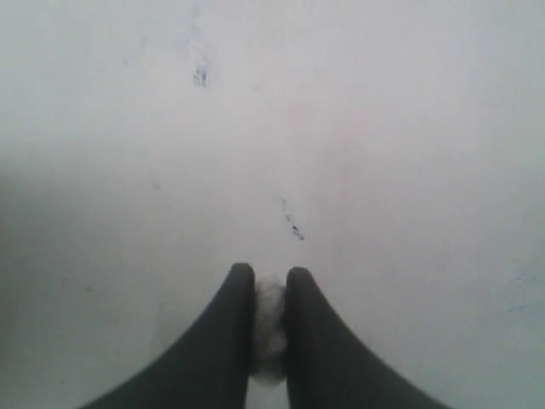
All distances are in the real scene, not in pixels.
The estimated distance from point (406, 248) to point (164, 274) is 9.1 centimetres.
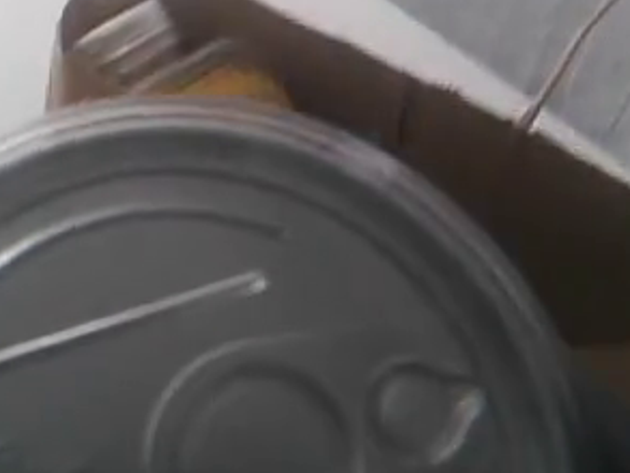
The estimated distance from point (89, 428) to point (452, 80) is 75.1 centimetres.
